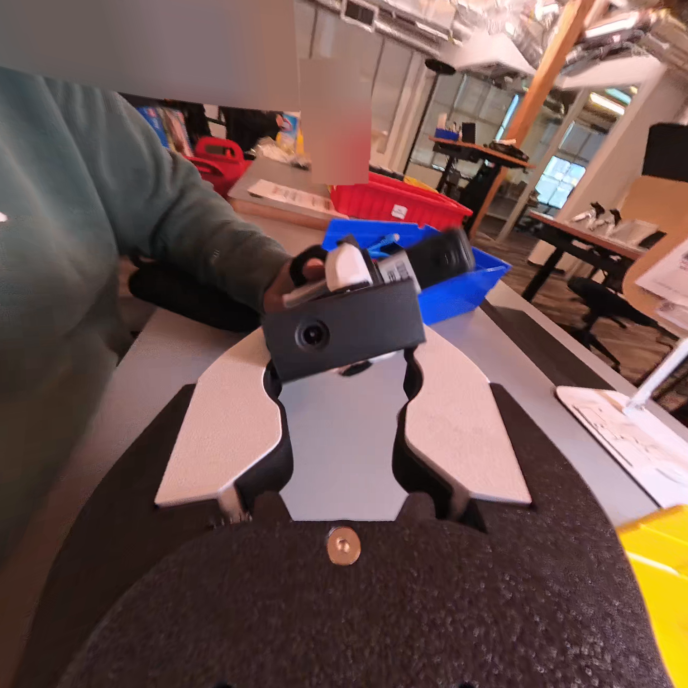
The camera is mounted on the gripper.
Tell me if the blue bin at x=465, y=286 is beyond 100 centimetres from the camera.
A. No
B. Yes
A. No

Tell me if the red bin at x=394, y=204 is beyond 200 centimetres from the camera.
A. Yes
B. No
B. No

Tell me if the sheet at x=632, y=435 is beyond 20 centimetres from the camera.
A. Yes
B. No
A. Yes

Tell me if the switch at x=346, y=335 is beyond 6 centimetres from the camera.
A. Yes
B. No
A. Yes

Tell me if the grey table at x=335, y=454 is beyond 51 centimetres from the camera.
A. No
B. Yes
A. No

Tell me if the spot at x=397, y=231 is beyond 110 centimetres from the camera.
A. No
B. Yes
A. No

